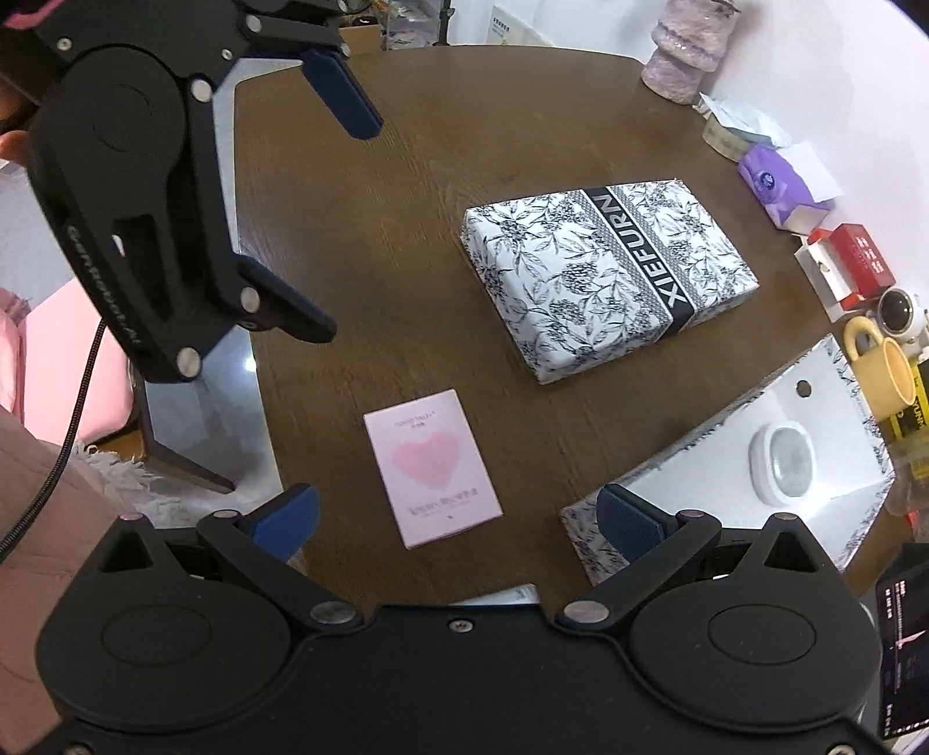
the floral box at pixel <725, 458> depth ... 31.5 cm
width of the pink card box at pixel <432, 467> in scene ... 6.6 cm
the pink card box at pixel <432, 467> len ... 9.5 cm
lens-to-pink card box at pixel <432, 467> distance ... 27.8 cm
